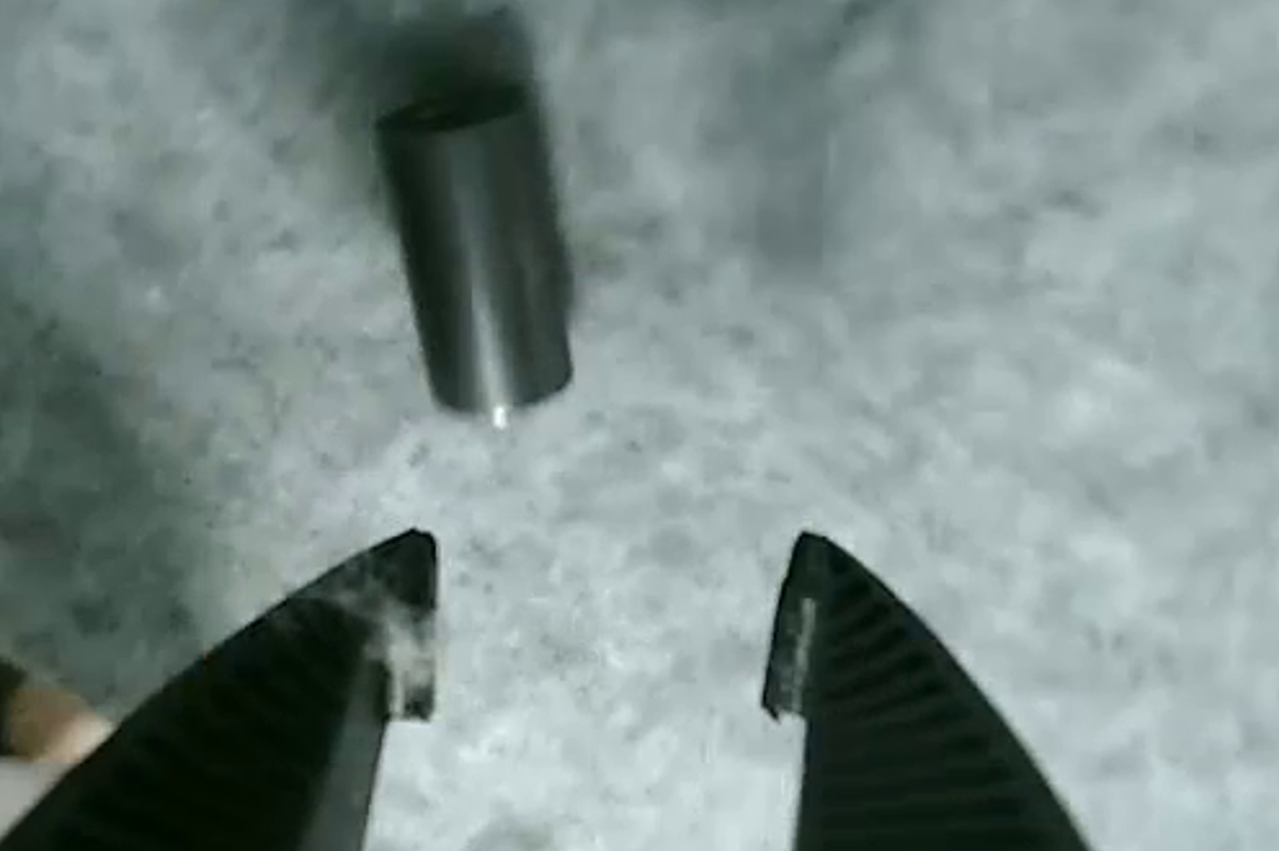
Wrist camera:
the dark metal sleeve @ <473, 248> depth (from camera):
134mm
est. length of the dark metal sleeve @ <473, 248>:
39mm
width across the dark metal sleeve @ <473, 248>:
19mm
